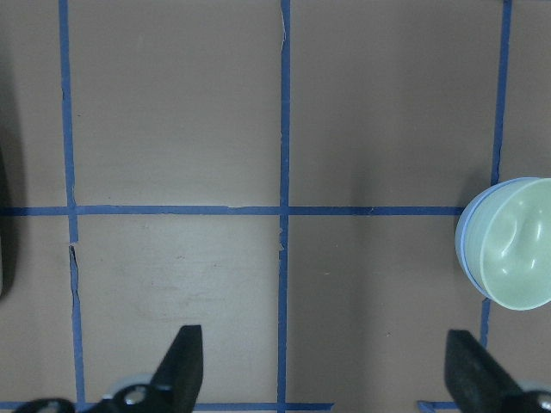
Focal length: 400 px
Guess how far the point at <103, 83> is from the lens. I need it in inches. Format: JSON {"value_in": 17.5}
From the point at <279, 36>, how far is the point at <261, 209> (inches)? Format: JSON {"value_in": 7.6}
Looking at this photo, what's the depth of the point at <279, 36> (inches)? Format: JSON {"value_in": 17.3}
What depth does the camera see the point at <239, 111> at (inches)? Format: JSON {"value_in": 17.7}
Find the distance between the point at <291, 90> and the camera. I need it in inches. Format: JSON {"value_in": 17.6}
